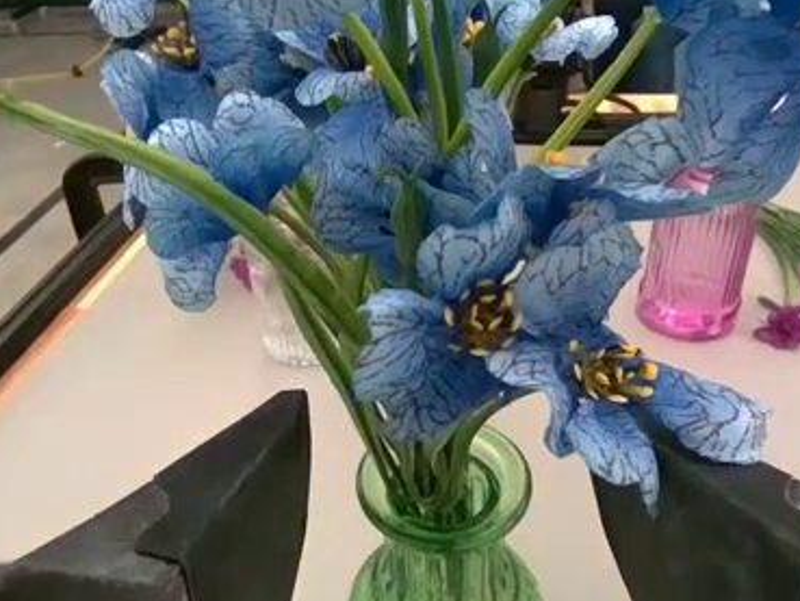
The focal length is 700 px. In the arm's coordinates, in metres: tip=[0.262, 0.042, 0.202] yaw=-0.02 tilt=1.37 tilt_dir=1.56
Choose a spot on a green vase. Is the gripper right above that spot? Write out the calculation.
Green vase: pixel (447, 591)
Spot straight below the gripper: (448, 426)
Gap right in the image ≈ 0.004 m
Gap up in the image ≈ 0.050 m (measured in the arm's xy plane; from this camera angle, the point appears below the landing spot)
Image right, in the arm's axes = (cos(yaw), sin(yaw)) = (cos(-0.02), sin(-0.02)) = (1.000, -0.020)
Image up, in the arm's axes = (-sin(yaw), cos(yaw)) = (0.020, 1.000)
Move = gap right × image right + gap up × image up = 0.004 × (1.000, -0.020) + 0.050 × (0.020, 1.000) = (0.005, 0.050) m
New position = tip + move = (0.262, 0.042) + (0.005, 0.050) = (0.267, 0.092) m
Length of the move = √(0.005² + 0.050²) = 0.050 m
Lined up (within 0.02 m)? 0.050 ≥ 0.02, so no
